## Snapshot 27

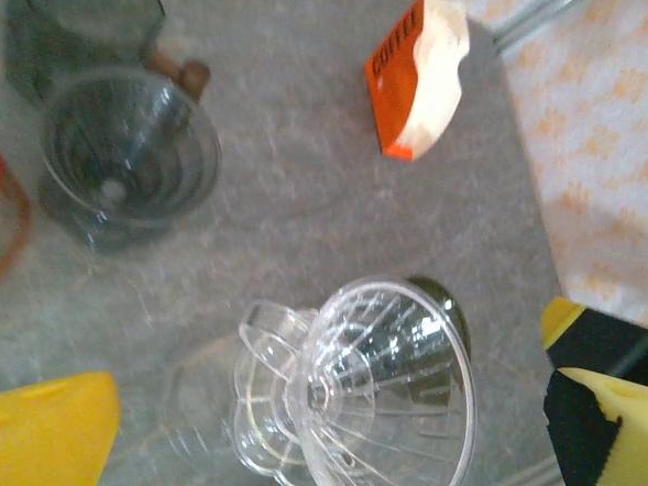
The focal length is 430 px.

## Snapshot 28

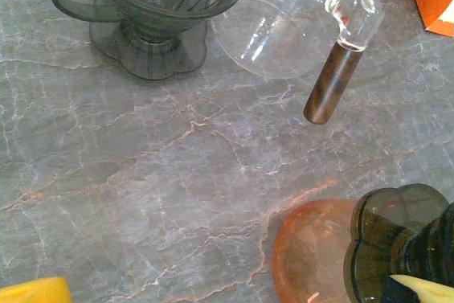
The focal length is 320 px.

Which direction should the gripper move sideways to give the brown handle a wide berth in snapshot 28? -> Left.
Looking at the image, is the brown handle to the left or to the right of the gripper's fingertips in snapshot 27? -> Left.
